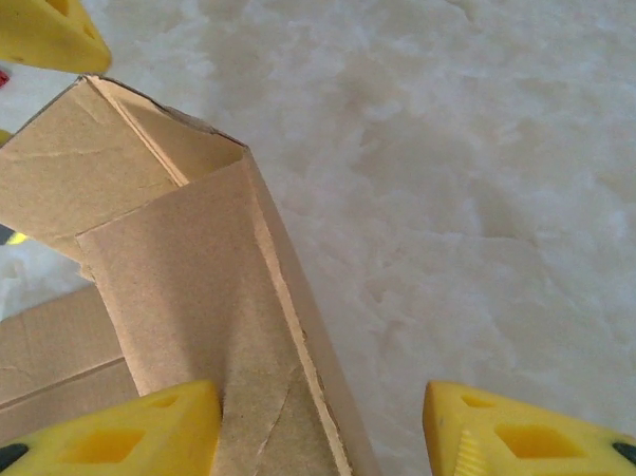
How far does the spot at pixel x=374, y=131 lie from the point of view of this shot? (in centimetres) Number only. 27.4
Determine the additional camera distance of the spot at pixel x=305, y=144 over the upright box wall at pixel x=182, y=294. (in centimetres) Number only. 17.5
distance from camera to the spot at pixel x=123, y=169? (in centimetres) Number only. 11.0
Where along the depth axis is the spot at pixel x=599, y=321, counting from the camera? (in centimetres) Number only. 22.7
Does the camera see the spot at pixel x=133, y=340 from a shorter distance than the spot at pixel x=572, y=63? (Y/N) Y.
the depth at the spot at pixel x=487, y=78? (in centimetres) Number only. 28.1
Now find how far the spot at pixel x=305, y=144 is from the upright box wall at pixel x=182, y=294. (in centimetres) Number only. 19.2
